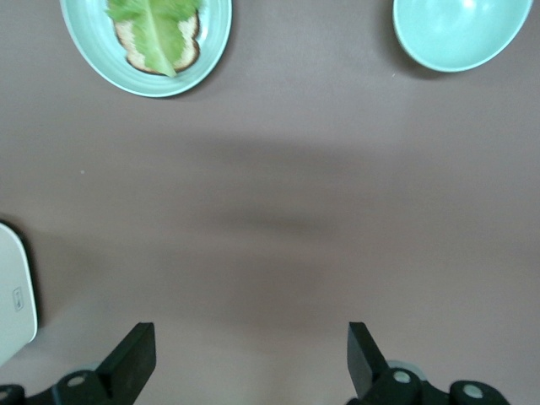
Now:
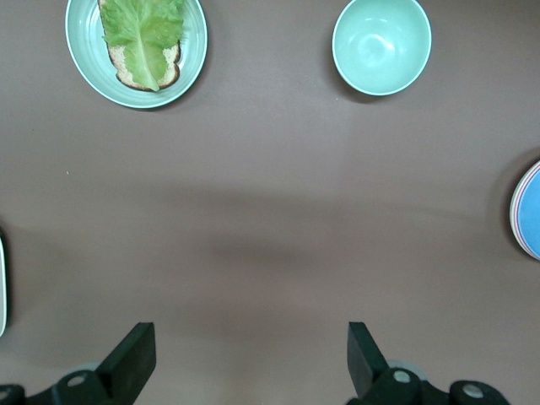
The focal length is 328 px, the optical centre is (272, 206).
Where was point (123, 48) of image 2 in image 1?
[131, 24]
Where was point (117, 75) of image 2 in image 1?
[127, 57]
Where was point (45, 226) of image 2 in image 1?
[64, 229]
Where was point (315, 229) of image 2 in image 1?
[363, 231]
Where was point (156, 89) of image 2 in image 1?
[172, 74]
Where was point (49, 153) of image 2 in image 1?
[60, 150]
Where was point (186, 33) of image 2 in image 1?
[206, 1]
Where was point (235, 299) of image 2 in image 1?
[271, 305]
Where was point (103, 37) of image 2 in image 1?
[106, 11]
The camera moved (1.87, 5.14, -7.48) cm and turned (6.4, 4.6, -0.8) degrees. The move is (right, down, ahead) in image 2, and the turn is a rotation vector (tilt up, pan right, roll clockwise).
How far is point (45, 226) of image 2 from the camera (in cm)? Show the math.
Match in image 1: (64, 229)
Lens distortion: small
Corrected for the turn = (64, 229) rotated by (-6.4, -4.6, 0.8) degrees = (21, 265)
Parallax in y = 265 - 226 = 39 px
Pixels from centre = 265 - 206 = 59 px
Depth = (focal length · move down - pixels from centre · move ahead) / parallax = (328 · 5.14 - 59 · (-7.48)) / 39 = (1685.92 - (-441.32)) / 39 = 2127.24 / 39 = 54.5 cm
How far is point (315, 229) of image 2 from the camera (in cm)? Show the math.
Match in image 1: (363, 231)
Lens distortion: small
Corrected for the turn = (363, 231) rotated by (-6.4, -4.6, 0.8) degrees = (336, 269)
Parallax in y = 269 - 229 = 40 px
Pixels from centre = 269 - 206 = 63 px
Depth = (focal length · move down - pixels from centre · move ahead) / parallax = (328 · 5.14 - 63 · (-7.48)) / 40 = (1685.92 - (-471.24)) / 40 = 2157.16 / 40 = 53.9 cm
